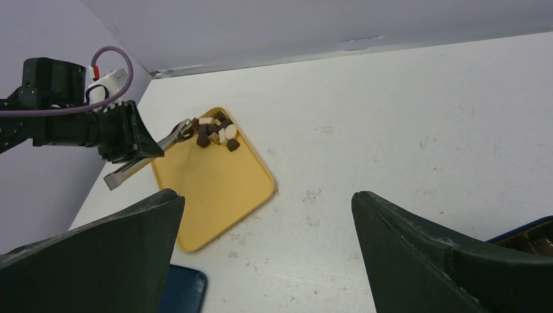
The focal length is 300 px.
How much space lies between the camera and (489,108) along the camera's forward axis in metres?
0.50

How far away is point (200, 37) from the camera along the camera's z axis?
2.599 feet

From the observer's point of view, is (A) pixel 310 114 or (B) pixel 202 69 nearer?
(A) pixel 310 114

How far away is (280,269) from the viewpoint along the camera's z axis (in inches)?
18.72

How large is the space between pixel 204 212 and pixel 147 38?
565 mm

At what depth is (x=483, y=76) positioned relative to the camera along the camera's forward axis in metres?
0.53

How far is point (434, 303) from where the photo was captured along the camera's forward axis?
77 millimetres

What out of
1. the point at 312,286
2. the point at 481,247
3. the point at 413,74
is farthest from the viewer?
the point at 413,74

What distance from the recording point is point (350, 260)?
446mm

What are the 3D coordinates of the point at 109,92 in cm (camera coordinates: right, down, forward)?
(-28.5, -10.9, 49.7)

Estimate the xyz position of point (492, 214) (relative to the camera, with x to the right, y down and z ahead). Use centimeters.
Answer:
(30.2, 8.1, 41.3)

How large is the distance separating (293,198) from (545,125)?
407 mm

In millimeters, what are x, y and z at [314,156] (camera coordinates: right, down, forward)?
(71, 0, 567)

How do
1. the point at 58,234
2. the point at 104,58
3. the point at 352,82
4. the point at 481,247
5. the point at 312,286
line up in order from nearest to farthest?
1. the point at 481,247
2. the point at 312,286
3. the point at 352,82
4. the point at 58,234
5. the point at 104,58

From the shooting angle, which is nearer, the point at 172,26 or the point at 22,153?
the point at 22,153

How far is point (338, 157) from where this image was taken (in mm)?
549

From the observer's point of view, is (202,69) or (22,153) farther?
(202,69)

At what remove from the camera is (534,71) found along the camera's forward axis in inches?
19.86

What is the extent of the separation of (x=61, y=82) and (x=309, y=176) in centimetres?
41.2

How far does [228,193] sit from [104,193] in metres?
0.36

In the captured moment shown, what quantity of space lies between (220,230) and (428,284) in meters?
0.49

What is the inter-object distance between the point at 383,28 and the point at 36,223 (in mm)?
919

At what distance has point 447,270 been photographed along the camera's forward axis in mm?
72
